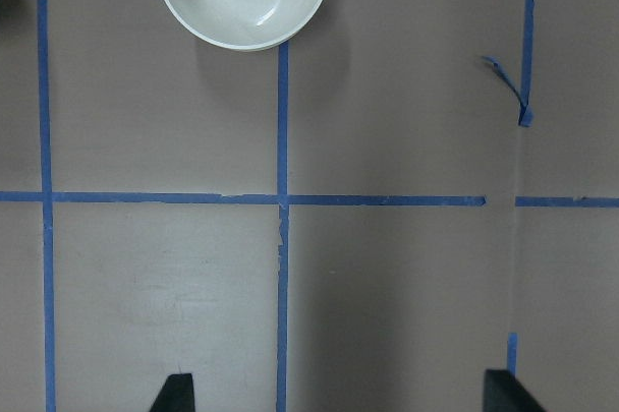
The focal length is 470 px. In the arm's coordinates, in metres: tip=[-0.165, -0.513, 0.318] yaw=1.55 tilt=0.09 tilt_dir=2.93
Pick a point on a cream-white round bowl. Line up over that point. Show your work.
Cream-white round bowl: at (238, 7)
Where the gripper would land: (308, 261)
Gap right in the image ~ -0.064 m
Gap up in the image ~ 0.255 m
Image right, in the arm's axes = (cos(yaw), sin(yaw)) = (cos(1.55), sin(1.55)) = (0.021, 1.000)
Image up, in the arm's axes = (-sin(yaw), cos(yaw)) = (-1.000, 0.021)
Move = gap right * image right + gap up * image up = -0.064 * (0.021, 1.000) + 0.255 * (-1.000, 0.021) = (-0.256, -0.059) m
New position = tip + move = (-0.165, -0.513) + (-0.256, -0.059) = (-0.421, -0.572) m
Length of the move = sqrt((-0.256)**2 + (-0.059)**2) = 0.263 m
Already lined up (within 0.02 m)? 0.263 >= 0.02, so no
